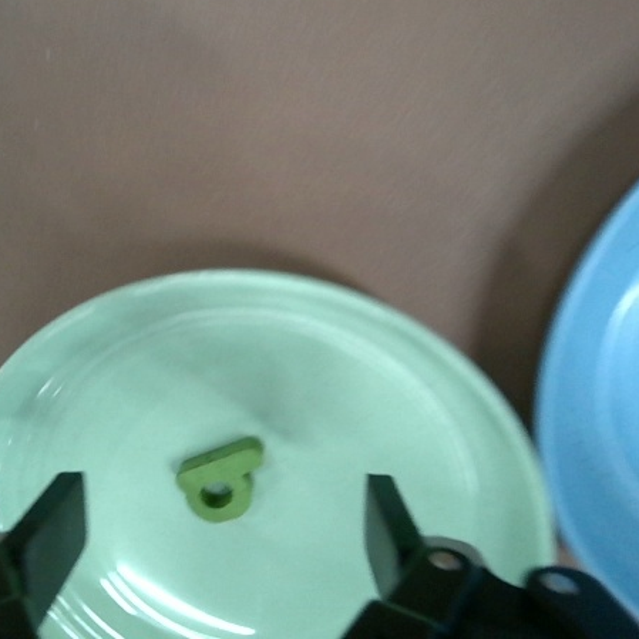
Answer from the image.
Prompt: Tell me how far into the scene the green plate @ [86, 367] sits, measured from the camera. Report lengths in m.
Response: ~0.187 m

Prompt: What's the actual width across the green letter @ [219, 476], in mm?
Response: ~26 mm

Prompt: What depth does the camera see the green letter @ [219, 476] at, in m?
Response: ~0.189 m

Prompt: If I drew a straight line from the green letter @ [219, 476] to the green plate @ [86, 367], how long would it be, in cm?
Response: ~5.9 cm

